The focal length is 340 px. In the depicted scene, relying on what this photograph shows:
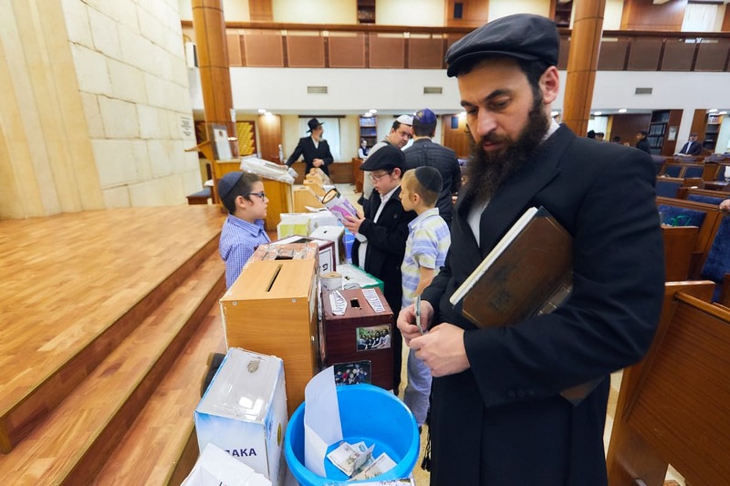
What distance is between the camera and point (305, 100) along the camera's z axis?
8.67 metres

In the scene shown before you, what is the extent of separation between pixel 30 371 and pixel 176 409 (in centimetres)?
61

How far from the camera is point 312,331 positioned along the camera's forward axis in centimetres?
119

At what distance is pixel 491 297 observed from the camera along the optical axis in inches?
25.2

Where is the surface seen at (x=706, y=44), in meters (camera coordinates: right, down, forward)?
(9.37, -5.44, 9.46)

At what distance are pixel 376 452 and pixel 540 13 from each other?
1449 cm

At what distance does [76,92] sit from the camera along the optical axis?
4.63 metres

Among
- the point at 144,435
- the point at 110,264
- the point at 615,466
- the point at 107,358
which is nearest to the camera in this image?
the point at 615,466

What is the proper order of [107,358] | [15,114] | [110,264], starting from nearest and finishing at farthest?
[107,358] → [110,264] → [15,114]

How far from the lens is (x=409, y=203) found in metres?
1.72

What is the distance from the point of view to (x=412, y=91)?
351 inches

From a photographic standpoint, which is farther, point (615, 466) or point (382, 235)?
point (382, 235)

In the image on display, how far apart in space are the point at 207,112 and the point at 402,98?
5.41 m

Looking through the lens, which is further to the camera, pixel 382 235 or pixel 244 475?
pixel 382 235

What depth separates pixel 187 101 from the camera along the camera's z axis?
7.74m

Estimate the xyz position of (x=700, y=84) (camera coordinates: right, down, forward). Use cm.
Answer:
(951, -449, 978)

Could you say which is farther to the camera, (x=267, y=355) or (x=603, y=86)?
(x=603, y=86)

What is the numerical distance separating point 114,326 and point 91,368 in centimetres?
25

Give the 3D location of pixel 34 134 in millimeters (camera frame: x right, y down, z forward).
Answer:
(-4130, -1355, 4316)

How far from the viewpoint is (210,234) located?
3.68 meters

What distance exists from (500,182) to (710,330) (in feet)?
2.29

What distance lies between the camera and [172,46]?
7137mm

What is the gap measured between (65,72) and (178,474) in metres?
5.51
